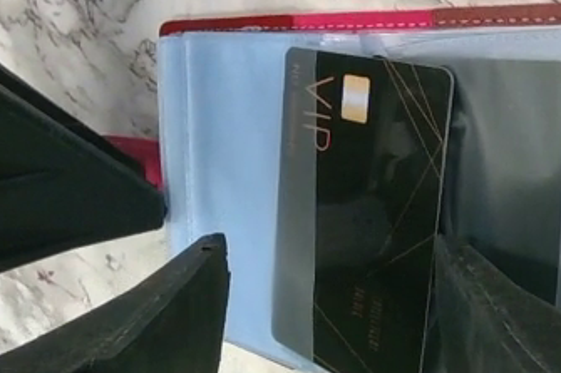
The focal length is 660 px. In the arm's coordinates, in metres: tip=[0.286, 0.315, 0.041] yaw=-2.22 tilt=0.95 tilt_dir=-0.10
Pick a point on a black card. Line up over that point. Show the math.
Black card: pixel (364, 134)
Going straight down, the gripper lands at: (371, 239)
Error right in the image ≈ -0.001 m
Error up in the image ≈ 0.026 m
Image right, in the arm's axes = (cos(yaw), sin(yaw)) = (cos(-2.22), sin(-2.22)) = (-0.605, -0.797)
Image up, in the arm's axes = (-sin(yaw), cos(yaw)) = (0.797, -0.605)
Move = error right · image right + error up · image up = -0.001 · (-0.605, -0.797) + 0.026 · (0.797, -0.605) = (0.021, -0.015) m
Goal = tip + move = (0.286, 0.315) + (0.021, -0.015) = (0.307, 0.300) m
Length of the move = √(0.021² + (-0.015)²) = 0.026 m
Lined up to begin with (within 0.02 m)? 0.026 ≥ 0.02, so no
